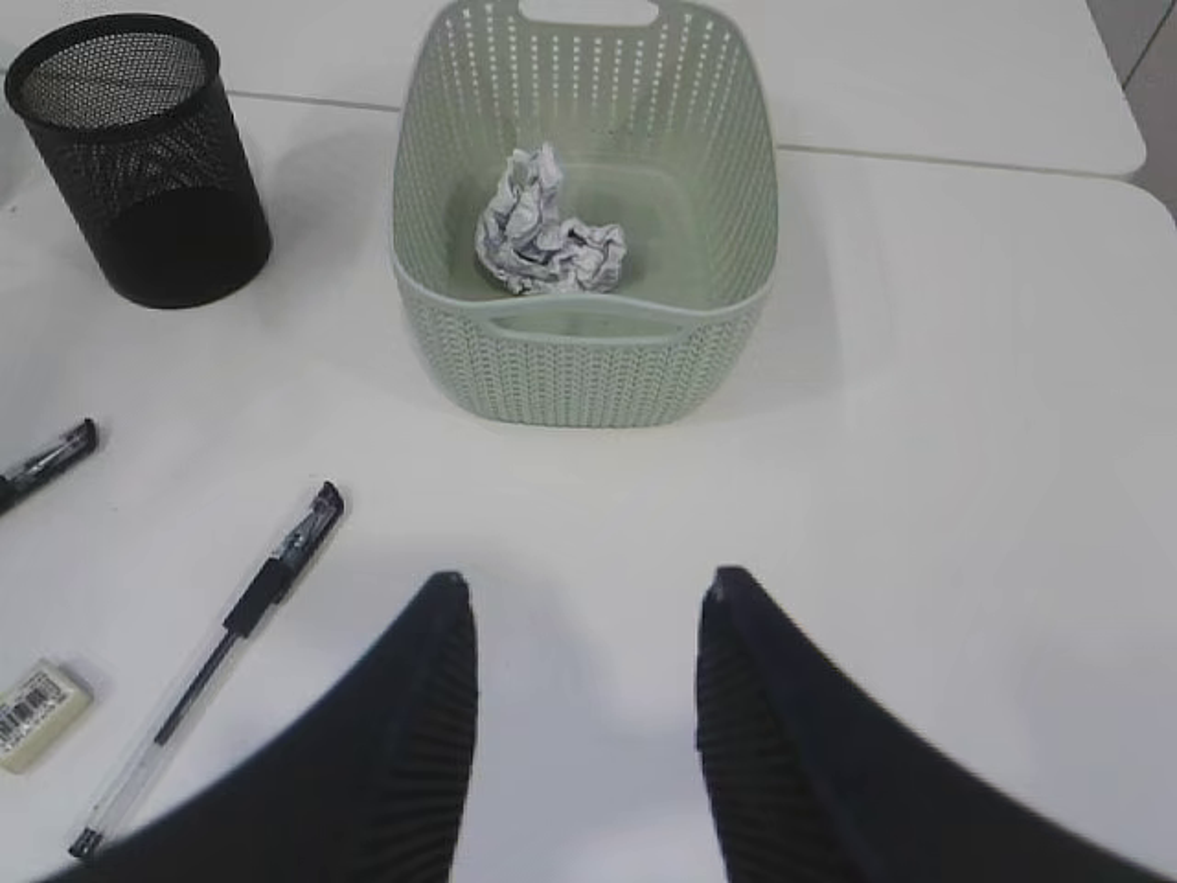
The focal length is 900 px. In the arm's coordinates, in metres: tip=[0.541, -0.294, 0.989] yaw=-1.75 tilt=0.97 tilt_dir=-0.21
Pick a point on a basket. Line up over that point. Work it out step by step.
Basket: at (591, 359)
Spot straight below the gripper: (550, 810)
Error right in the image ~ 0.014 m
Error up in the image ~ 0.148 m
Image right, in the arm's axes = (cos(yaw), sin(yaw)) = (cos(-1.75), sin(-1.75)) = (-0.178, -0.984)
Image up, in the arm's axes = (-sin(yaw), cos(yaw)) = (0.984, -0.178)
Move = error right * image right + error up * image up = 0.014 * (-0.178, -0.984) + 0.148 * (0.984, -0.178) = (0.143, -0.040) m
Target = tip + move = (0.541, -0.294) + (0.143, -0.040) = (0.684, -0.334) m
Length of the move = sqrt(0.143**2 + (-0.040)**2) = 0.148 m
Already lined up (within 0.02 m)? 0.148 >= 0.02, so no
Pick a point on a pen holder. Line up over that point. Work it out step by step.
Pen holder: at (138, 159)
Spot straight below the gripper: (550, 810)
Error right in the image ~ -0.167 m
Error up in the image ~ 0.235 m
Image right, in the arm's axes = (cos(yaw), sin(yaw)) = (cos(-1.75), sin(-1.75)) = (-0.178, -0.984)
Image up, in the arm's axes = (-sin(yaw), cos(yaw)) = (0.984, -0.178)
Move = error right * image right + error up * image up = -0.167 * (-0.178, -0.984) + 0.235 * (0.984, -0.178) = (0.261, 0.122) m
Target = tip + move = (0.541, -0.294) + (0.261, 0.122) = (0.802, -0.172) m
Length of the move = sqrt(0.261**2 + 0.122**2) = 0.288 m
Already lined up (within 0.02 m)? 0.288 >= 0.02, so no
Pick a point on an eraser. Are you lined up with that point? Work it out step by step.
Eraser: at (39, 709)
Spot straight below the gripper: (550, 810)
Error right in the image ~ -0.174 m
Error up in the image ~ 0.034 m
Image right, in the arm's axes = (cos(yaw), sin(yaw)) = (cos(-1.75), sin(-1.75)) = (-0.178, -0.984)
Image up, in the arm's axes = (-sin(yaw), cos(yaw)) = (0.984, -0.178)
Move = error right * image right + error up * image up = -0.174 * (-0.178, -0.984) + 0.034 * (0.984, -0.178) = (0.064, 0.165) m
Target = tip + move = (0.541, -0.294) + (0.064, 0.165) = (0.605, -0.129) m
Length of the move = sqrt(0.064**2 + 0.165**2) = 0.177 m
Lined up (within 0.02 m)? 0.177 >= 0.02, so no
